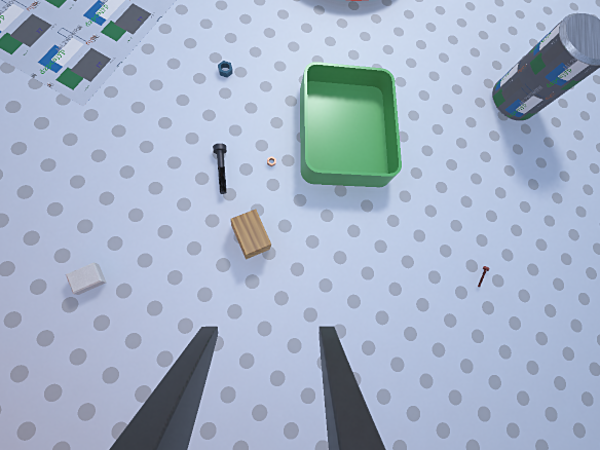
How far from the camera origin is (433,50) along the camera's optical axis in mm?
519

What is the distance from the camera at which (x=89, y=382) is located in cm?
35.8

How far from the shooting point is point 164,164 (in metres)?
0.423

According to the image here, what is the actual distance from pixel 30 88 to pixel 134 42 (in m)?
0.126

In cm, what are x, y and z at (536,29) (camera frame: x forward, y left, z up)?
(55.8, -35.1, 29.0)

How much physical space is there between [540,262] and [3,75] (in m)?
0.660

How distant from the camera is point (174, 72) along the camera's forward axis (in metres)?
0.454

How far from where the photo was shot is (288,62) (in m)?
0.481

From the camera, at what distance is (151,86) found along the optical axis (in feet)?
1.458

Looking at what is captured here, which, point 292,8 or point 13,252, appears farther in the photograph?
point 292,8

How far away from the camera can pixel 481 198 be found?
0.471 m

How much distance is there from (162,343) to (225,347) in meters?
0.061

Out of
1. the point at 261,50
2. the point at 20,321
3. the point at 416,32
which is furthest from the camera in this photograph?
the point at 416,32

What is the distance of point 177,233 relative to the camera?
0.405 m

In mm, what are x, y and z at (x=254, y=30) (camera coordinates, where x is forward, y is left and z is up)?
(485, 59, 250)

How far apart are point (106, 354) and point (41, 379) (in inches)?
2.28
